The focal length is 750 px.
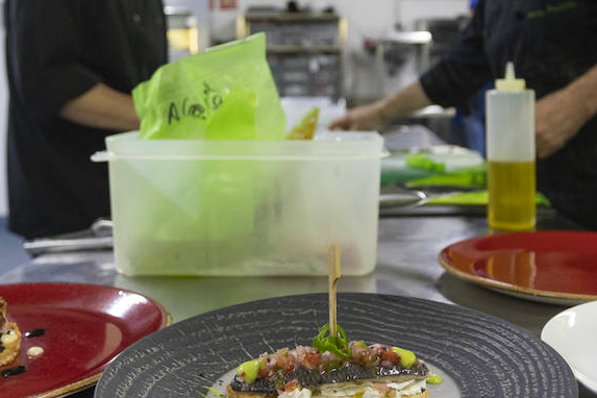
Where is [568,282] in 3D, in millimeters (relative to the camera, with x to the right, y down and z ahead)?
(324, 100, 885)

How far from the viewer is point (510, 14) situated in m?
1.68

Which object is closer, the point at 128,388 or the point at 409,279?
the point at 128,388

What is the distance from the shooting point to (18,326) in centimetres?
76

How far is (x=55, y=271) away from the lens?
1.12 meters

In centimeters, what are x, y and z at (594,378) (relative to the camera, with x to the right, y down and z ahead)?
(21, 13, 53)

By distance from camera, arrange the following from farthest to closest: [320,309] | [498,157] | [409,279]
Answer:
1. [498,157]
2. [409,279]
3. [320,309]

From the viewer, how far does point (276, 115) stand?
1.03 metres

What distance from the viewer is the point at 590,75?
1403mm

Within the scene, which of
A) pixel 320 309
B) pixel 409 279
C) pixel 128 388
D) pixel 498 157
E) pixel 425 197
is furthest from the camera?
pixel 425 197

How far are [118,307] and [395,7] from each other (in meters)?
6.74

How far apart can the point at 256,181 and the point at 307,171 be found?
0.22 ft

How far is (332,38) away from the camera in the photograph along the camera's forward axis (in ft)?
21.8

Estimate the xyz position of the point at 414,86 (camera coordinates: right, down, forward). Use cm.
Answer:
(31, -30, 195)

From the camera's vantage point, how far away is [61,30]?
1.97 metres

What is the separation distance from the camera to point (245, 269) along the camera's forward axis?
1.01 m

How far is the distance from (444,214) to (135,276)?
686 mm

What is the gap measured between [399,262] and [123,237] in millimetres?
388

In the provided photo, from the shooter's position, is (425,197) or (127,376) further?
(425,197)

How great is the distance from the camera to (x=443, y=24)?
21.4 ft

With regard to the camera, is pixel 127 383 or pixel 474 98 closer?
pixel 127 383

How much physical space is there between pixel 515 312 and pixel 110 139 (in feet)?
1.77

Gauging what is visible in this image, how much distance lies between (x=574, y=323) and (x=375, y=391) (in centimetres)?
23
